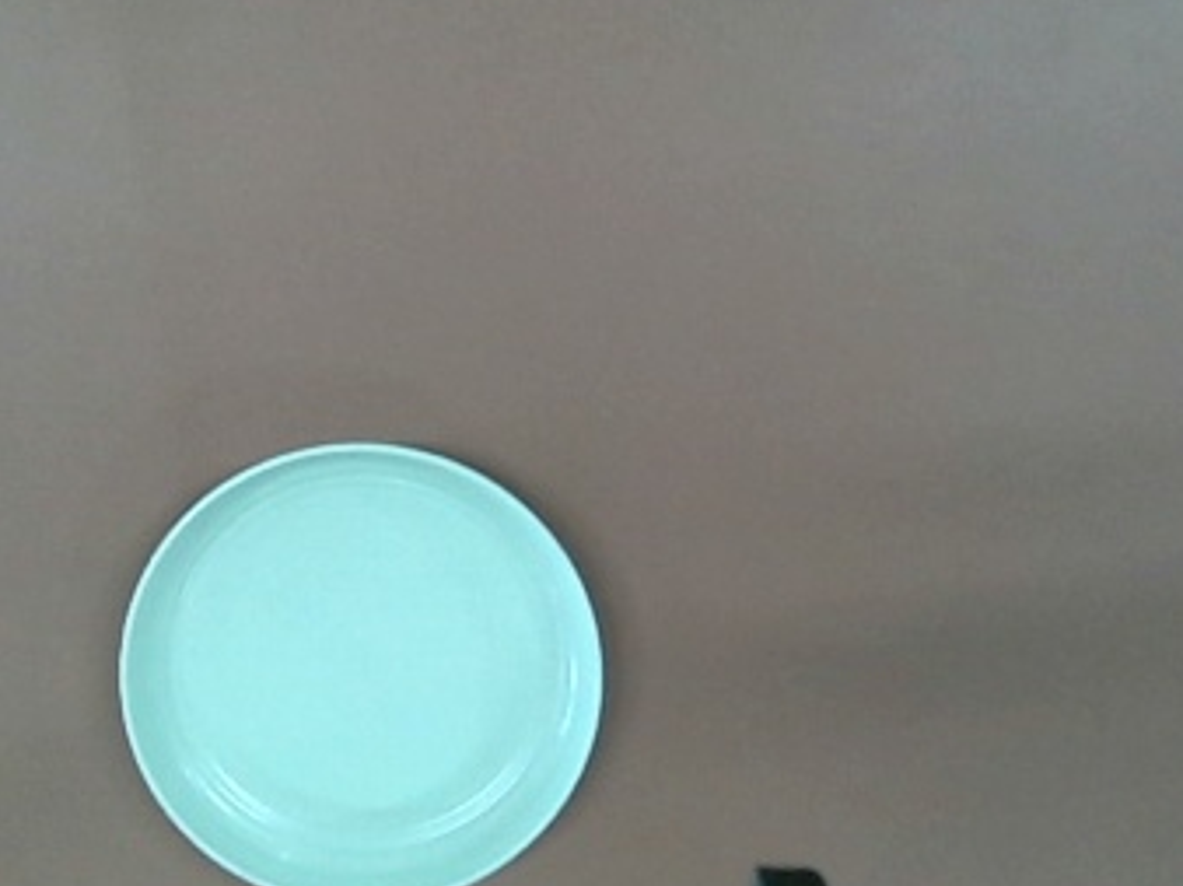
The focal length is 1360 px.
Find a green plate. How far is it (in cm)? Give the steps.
Position in the image: (358, 674)
Edges: (120, 677), (603, 677)
Apparent span = 603 - 120 = 483 px
Real span: about 19.8 cm
Depth = focal length * real span / apparent span = 1360 * 19.8 / 483 = 55.8 cm
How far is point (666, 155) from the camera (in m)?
0.551
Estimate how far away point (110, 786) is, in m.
0.586
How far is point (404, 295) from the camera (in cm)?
55.8
